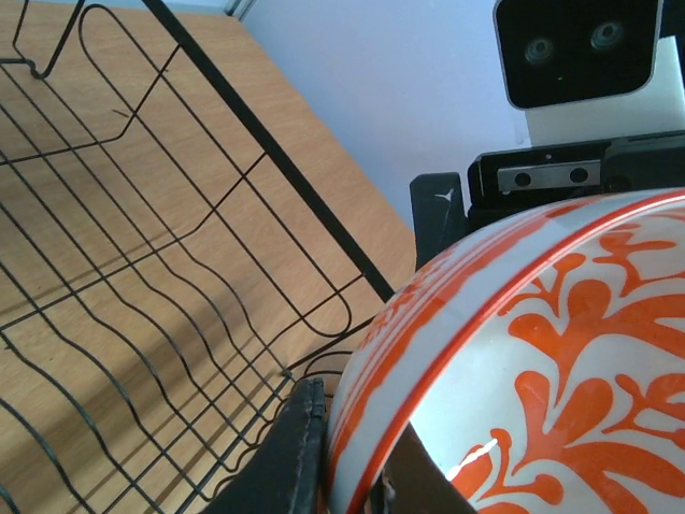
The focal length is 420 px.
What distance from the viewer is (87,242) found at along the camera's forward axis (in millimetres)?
354

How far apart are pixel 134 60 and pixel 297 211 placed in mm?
273

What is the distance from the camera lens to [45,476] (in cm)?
26.2

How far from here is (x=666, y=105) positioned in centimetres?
14.0

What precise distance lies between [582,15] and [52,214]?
0.382 metres

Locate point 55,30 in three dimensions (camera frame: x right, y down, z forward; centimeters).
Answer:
(-31.2, -24.6, 44.8)

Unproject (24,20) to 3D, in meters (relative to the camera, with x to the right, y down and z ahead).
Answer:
(-0.329, -0.244, 0.428)

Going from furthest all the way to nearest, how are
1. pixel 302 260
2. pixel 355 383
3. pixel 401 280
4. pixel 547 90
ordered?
1. pixel 401 280
2. pixel 302 260
3. pixel 547 90
4. pixel 355 383

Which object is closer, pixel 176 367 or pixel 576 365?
pixel 576 365

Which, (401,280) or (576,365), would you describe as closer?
(576,365)

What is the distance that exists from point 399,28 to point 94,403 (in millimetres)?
684

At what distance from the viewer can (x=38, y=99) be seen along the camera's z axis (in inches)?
15.36

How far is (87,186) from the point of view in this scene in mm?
380

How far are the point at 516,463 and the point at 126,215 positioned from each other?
381 mm

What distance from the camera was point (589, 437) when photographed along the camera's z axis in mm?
125

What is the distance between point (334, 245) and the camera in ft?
1.970

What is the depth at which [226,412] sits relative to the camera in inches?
14.35

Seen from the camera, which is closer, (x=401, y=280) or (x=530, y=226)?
(x=530, y=226)

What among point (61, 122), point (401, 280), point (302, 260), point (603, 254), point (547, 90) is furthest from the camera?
point (401, 280)

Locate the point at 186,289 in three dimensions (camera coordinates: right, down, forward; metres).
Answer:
(-0.148, 0.031, 0.396)

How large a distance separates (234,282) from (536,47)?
36.6 centimetres

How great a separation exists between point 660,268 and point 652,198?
4.9 cm

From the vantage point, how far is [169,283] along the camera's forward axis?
1.270 ft
